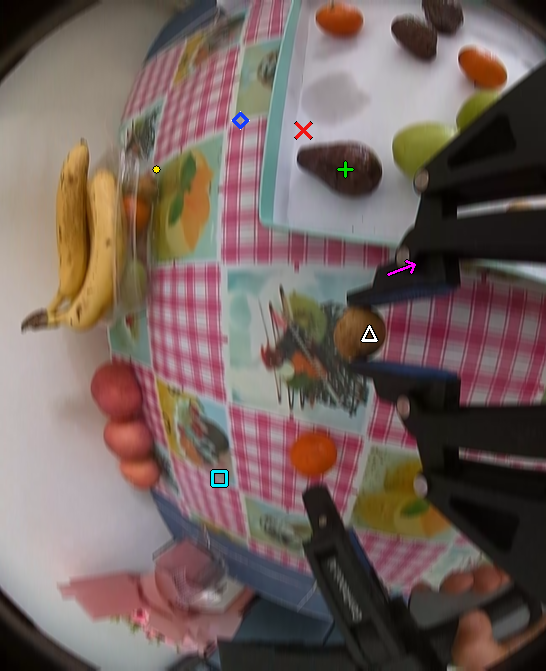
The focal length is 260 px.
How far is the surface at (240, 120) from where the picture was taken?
about 15.0 cm
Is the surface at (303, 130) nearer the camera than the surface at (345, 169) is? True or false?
false
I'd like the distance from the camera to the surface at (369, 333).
about 10.2 cm
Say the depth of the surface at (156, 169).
about 20.8 cm
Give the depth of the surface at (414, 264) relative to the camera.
about 6.9 cm
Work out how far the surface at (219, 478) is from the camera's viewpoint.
about 26.5 cm
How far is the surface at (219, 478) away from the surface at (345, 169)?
about 31.9 cm
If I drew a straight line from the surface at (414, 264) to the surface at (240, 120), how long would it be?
about 18.8 cm
